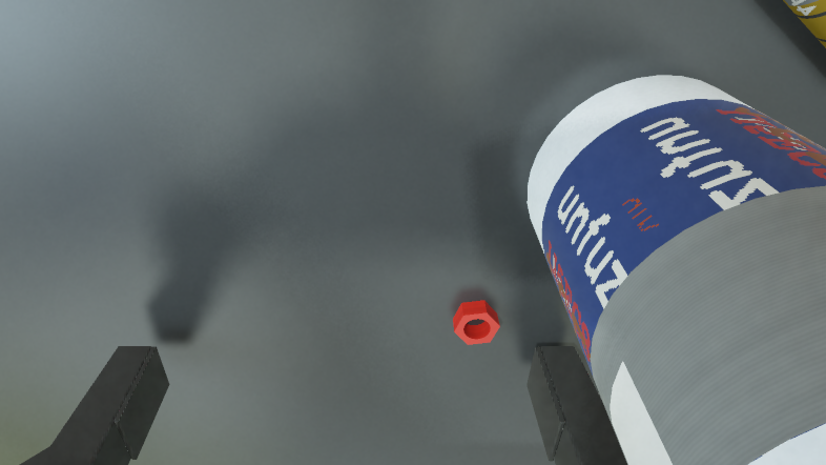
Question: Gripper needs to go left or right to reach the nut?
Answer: Right.

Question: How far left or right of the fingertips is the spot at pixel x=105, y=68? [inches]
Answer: Left 2 inches.

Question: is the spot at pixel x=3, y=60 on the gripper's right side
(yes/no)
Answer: No.

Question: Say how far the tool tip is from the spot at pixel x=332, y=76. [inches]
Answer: About 3 inches.

